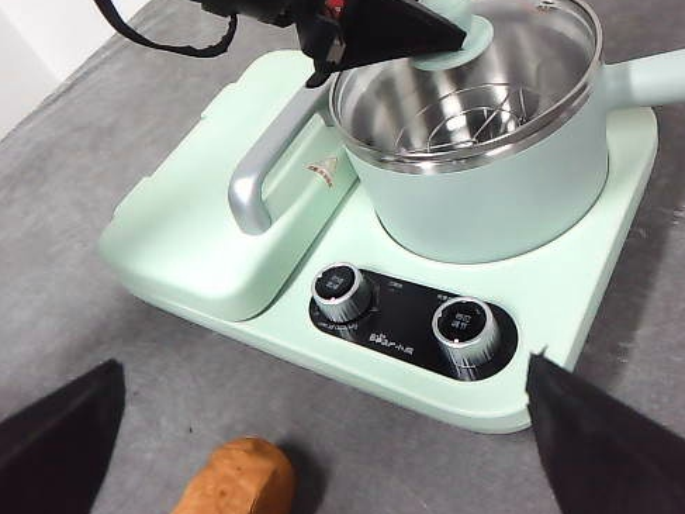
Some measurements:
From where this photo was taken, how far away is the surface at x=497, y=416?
~0.328 m.
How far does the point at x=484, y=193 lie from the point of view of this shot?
~0.341 m.
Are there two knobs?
Yes, two knobs.
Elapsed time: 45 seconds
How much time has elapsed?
45 seconds
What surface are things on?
They are on a plain grey surface.
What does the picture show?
A robot gripper holds a pale green knobbed part over an open pot on a mint-green cooking appliance, with an orange-brown object nearby on a grey surface.
